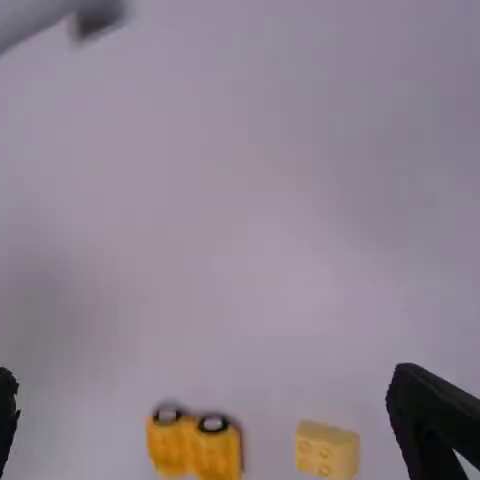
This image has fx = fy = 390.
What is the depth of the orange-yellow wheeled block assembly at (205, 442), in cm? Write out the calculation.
Physical span: about 9.4 cm
Edges: (146, 439), (242, 445)
Span in pixels = sqrt((242 - 146)^2 + (445 - 439)^2) = 96 px
Distance = focal length * physical span / span in pixels = 390 * 9.4 / 96 = 38.2 cm
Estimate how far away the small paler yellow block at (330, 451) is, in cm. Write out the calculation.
Physical span: about 5.3 cm
Edges: (295, 444), (359, 458)
Span in pixels = sqrt((359 - 295)^2 + (458 - 444)^2) = 66 px
Distance = focal length * physical span / span in pixels = 390 * 5.3 / 66 = 31.3 cm
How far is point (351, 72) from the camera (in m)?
0.281
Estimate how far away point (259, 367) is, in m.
0.347
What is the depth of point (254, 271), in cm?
33.5
